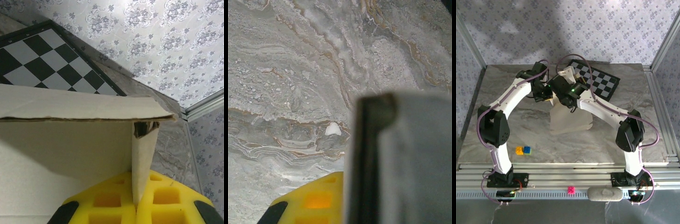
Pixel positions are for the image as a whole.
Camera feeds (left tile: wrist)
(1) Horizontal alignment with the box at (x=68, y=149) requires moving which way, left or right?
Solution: left
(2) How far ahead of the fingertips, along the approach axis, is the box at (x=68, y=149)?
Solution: roughly 0.018 m
